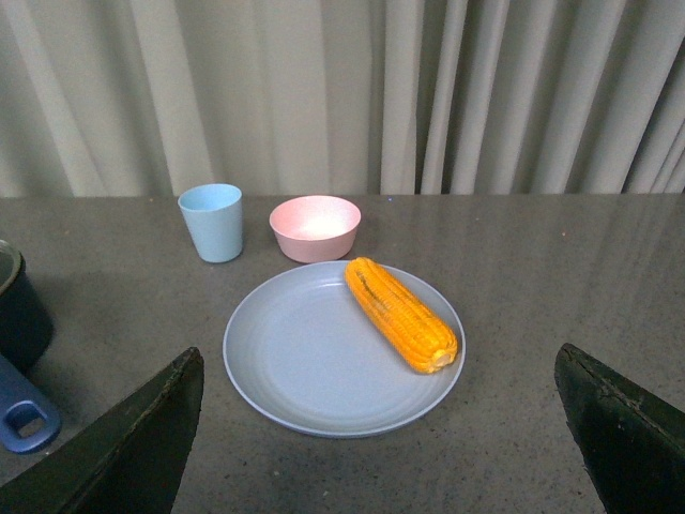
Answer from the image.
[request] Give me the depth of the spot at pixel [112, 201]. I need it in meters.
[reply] 0.712 meters
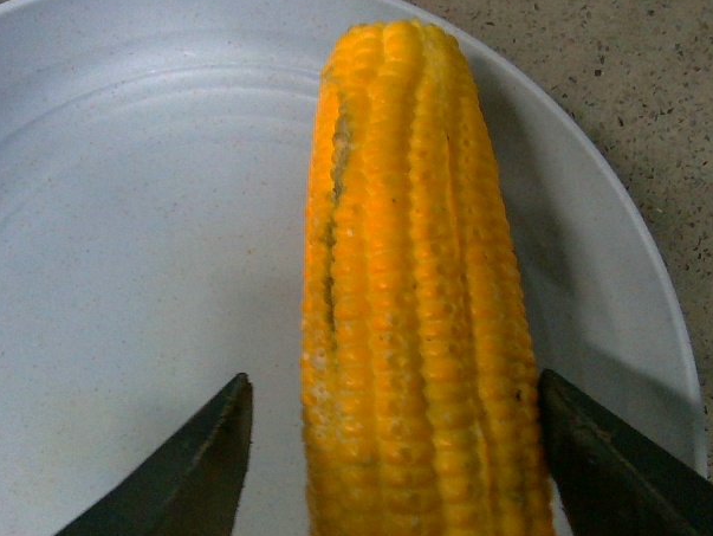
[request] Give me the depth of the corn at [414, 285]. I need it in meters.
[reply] 0.086 meters
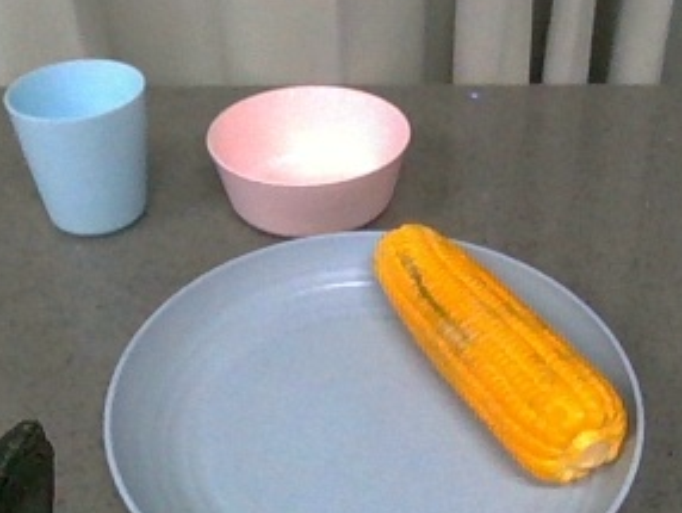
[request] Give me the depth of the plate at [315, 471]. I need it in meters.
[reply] 0.400 meters
